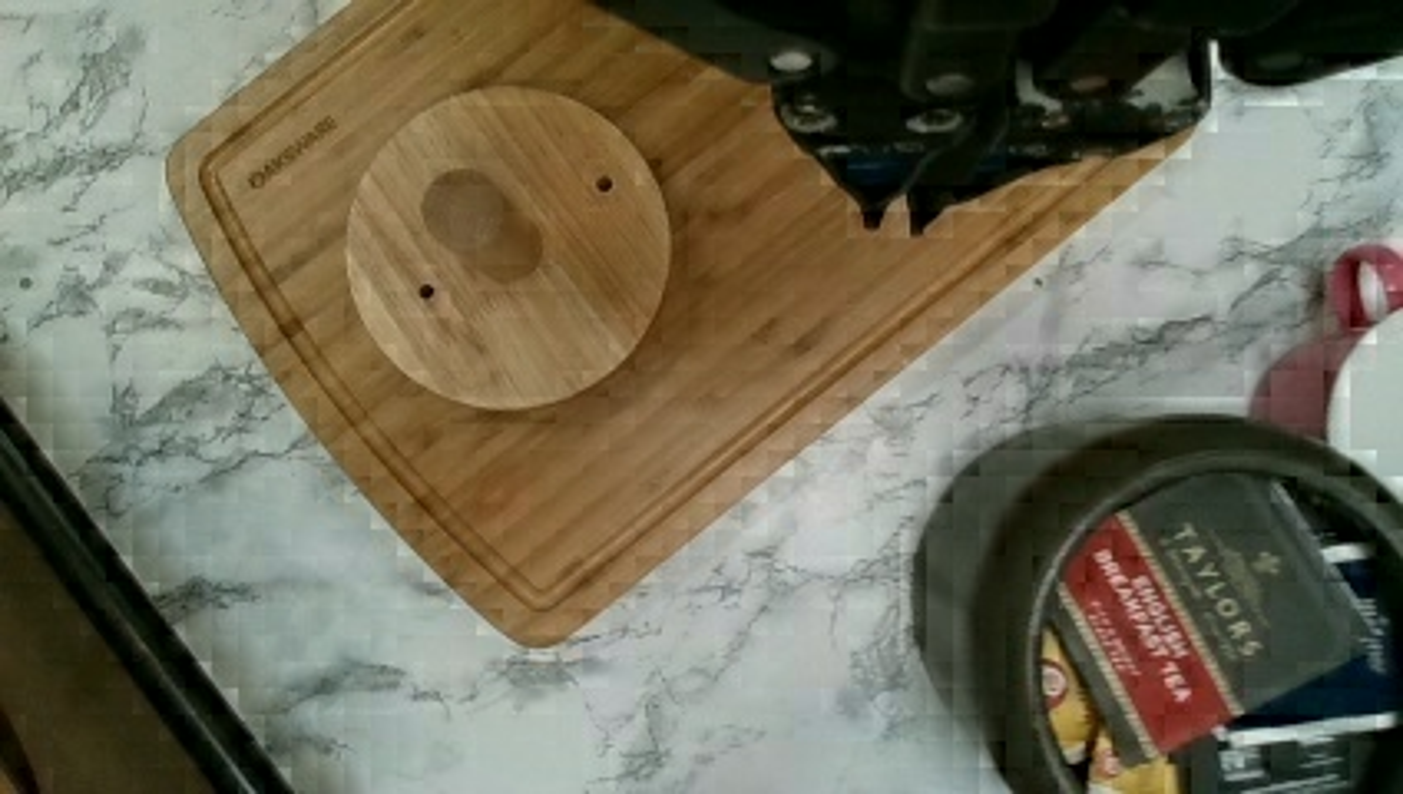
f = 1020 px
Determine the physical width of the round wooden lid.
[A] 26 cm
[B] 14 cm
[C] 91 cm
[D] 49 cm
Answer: B
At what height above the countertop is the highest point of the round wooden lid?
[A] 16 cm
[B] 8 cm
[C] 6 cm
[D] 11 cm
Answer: D
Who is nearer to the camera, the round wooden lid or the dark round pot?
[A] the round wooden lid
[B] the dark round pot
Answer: B
